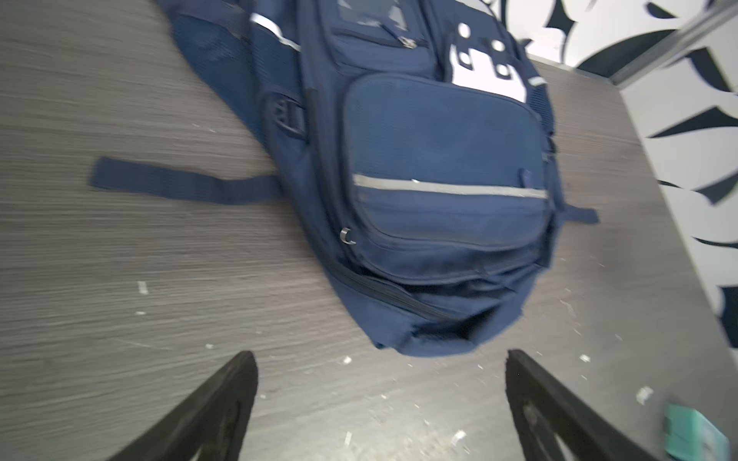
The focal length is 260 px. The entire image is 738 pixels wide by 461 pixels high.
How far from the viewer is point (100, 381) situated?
0.597 feet

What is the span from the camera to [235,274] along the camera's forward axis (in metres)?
0.232

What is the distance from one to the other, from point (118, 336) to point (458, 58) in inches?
15.67

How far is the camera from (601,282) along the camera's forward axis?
1.308 ft

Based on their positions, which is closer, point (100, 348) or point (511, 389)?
point (511, 389)

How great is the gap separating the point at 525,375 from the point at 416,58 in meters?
0.286

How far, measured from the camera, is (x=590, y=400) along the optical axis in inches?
12.75

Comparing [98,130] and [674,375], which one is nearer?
[98,130]

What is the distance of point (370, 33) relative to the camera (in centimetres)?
27.8

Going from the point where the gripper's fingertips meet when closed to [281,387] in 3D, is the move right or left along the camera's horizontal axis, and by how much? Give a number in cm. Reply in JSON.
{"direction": "left", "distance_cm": 8.1}

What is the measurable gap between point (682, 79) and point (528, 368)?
33.67 inches

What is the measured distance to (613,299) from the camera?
1.302 feet

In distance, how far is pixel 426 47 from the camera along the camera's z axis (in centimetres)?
29.2

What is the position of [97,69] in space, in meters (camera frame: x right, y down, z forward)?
(-0.267, -0.135, 0.244)

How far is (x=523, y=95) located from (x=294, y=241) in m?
0.329

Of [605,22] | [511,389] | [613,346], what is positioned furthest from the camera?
[605,22]

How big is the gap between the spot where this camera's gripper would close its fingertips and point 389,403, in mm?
186

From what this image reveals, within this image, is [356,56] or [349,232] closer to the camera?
[349,232]

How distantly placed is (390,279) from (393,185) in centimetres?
7.9

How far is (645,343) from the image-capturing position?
1.286 feet

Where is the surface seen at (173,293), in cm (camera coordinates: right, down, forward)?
(-16.8, 5.5, 21.2)

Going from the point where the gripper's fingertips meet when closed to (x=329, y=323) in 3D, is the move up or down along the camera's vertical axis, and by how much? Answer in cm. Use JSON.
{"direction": "down", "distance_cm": 4.0}

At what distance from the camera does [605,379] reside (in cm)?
34.3

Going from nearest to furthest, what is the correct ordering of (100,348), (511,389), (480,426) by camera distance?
(511,389) < (100,348) < (480,426)

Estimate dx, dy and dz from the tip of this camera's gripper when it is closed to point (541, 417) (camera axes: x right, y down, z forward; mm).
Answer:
(53, 7, -13)

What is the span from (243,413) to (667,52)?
37.32 inches

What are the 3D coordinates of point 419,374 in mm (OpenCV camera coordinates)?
(43, 145, 261)
